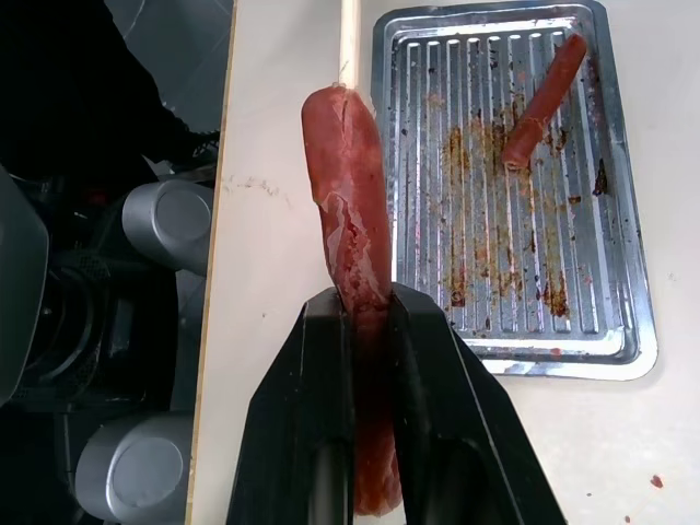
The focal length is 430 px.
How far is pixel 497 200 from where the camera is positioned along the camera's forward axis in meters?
0.23

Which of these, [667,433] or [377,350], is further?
[667,433]

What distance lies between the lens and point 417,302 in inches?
3.20

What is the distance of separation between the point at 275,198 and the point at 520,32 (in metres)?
0.18

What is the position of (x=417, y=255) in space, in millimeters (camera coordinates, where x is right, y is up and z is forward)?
(40, 3, 236)

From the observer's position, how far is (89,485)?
34.6 centimetres

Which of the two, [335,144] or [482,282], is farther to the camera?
[482,282]

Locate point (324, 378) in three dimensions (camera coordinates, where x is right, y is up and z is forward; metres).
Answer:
(-0.003, -0.017, 0.063)

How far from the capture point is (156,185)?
41.9 cm

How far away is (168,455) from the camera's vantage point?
1.149ft

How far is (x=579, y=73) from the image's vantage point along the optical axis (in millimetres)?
243

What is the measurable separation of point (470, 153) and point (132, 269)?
308mm

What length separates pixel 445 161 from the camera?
0.25 meters

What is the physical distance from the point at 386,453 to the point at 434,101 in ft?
0.74

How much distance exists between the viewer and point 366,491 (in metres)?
0.08

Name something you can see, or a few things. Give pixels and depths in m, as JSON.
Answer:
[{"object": "sausage", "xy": [348, 197], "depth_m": 0.087}]

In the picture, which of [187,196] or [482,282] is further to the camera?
[187,196]

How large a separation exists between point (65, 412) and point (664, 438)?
0.41 meters
